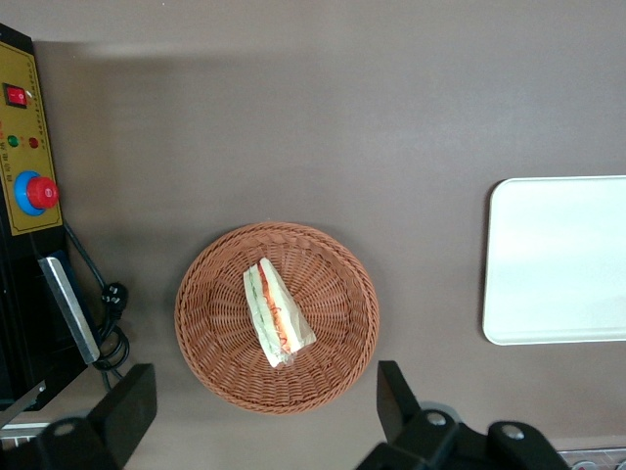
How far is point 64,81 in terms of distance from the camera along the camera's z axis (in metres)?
0.530

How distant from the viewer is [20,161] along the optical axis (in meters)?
0.474

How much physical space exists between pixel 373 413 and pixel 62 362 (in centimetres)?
48.3

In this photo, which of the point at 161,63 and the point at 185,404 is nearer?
the point at 161,63

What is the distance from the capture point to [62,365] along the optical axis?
0.534 meters

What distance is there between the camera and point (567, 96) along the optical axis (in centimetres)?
54.7

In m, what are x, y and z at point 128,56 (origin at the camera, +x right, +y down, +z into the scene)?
(-0.261, -0.257, 0.526)

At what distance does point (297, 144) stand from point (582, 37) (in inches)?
16.84

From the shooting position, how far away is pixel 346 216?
57.5 centimetres

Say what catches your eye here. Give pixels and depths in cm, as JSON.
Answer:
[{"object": "sandwich", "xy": [275, 313], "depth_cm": 50.0}]

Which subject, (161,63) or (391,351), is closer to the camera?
(161,63)

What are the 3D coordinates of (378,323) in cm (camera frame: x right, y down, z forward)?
(8.9, 12.0, 54.6)

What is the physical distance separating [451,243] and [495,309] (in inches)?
5.22

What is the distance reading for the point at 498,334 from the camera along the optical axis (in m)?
0.611

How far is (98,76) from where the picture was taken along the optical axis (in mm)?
530

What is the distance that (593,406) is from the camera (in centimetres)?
64.3

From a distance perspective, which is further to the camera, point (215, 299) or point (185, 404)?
point (185, 404)

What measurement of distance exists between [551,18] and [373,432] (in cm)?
68.8
